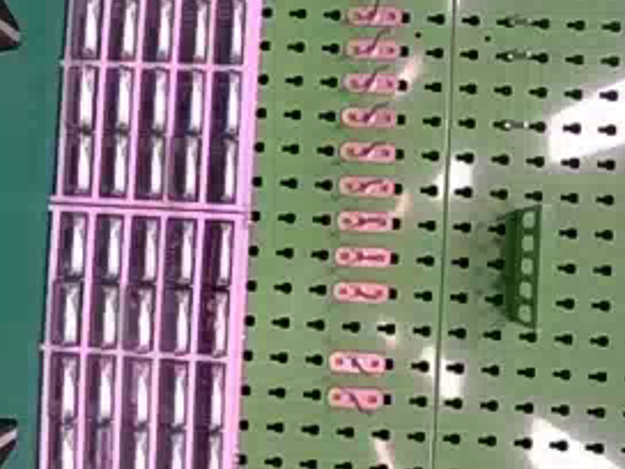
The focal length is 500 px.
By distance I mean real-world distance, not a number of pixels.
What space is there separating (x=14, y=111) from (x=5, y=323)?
0.216 metres

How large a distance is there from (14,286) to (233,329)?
0.237 metres

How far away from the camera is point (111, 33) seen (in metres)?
0.552

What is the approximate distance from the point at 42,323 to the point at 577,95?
782mm

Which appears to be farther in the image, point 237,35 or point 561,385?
point 561,385

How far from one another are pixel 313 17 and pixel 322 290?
0.398 metres

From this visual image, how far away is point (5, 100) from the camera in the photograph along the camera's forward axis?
0.449 m

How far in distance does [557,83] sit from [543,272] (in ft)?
0.904

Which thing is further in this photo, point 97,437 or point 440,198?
point 440,198

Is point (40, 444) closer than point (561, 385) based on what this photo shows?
Yes

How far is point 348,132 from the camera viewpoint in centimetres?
72.1

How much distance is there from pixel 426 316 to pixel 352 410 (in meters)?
0.169

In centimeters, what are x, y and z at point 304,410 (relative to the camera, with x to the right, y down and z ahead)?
(-1.3, 24.9, 70.5)

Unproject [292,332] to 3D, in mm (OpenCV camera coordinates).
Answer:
(-30, 139, 707)

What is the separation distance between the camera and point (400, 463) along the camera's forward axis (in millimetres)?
712

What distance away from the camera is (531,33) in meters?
0.742

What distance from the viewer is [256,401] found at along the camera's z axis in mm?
701

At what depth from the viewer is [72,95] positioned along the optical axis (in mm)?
544

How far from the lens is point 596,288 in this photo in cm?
73.7

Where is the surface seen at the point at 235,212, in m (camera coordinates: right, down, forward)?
(-0.088, -0.025, 0.557)

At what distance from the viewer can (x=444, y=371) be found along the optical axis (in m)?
0.720
